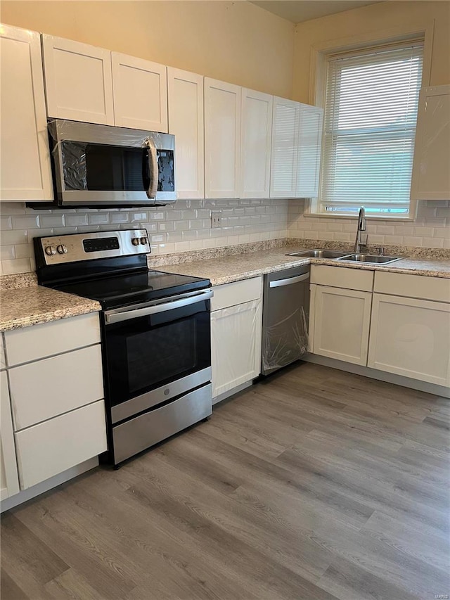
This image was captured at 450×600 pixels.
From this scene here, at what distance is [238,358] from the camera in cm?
316

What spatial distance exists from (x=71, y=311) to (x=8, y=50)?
1.17 meters

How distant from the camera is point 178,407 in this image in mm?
2691

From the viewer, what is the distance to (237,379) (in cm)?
319

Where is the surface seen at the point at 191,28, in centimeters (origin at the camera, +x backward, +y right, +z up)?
(-320, -24, 191)

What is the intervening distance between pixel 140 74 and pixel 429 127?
212cm

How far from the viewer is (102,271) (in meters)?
2.74

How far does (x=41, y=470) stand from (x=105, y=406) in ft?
1.31

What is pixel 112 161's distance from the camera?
2387 millimetres

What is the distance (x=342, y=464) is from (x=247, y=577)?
94 cm

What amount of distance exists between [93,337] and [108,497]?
2.56 feet

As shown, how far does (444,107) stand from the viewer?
324 cm

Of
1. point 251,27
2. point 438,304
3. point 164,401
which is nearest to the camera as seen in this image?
point 164,401

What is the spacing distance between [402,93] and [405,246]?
1.27 meters

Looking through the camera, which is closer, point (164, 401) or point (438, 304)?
point (164, 401)

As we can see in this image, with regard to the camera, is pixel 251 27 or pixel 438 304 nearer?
pixel 438 304

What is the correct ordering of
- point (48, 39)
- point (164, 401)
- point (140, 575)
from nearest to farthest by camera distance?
point (140, 575) → point (48, 39) → point (164, 401)

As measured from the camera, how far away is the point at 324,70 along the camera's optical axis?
4.14 meters

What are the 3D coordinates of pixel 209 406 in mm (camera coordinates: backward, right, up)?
(-2932, -98, -689)

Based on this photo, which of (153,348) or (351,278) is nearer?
(153,348)

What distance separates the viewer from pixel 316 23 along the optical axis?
404cm

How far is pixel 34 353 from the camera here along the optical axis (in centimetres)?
198

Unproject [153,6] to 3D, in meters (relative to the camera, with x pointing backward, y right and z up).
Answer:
(-2.92, -0.46, 1.88)
